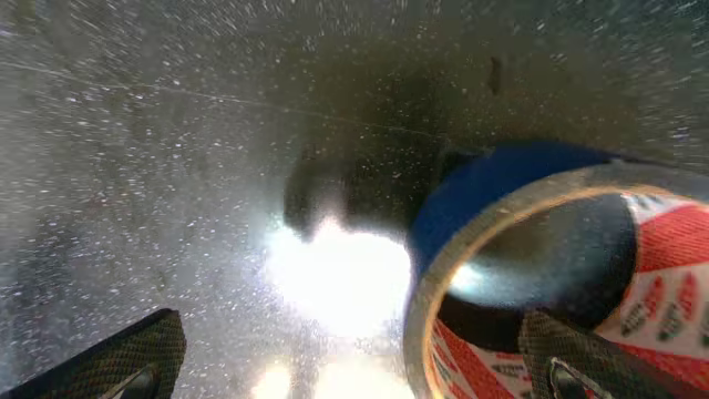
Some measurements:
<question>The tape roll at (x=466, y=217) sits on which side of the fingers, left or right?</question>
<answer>right</answer>
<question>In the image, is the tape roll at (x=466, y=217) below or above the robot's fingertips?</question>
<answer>above</answer>
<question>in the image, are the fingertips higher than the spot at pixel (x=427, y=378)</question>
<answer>yes</answer>
